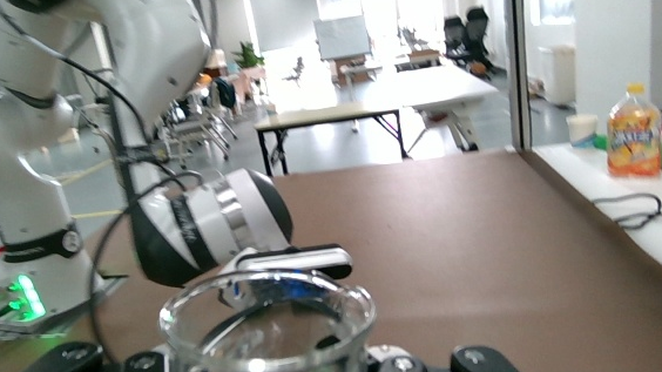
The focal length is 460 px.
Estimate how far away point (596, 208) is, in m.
0.86
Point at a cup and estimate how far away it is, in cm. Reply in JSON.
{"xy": [270, 324], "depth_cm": 15.5}
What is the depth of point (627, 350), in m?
0.52
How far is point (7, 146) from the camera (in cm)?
69.4
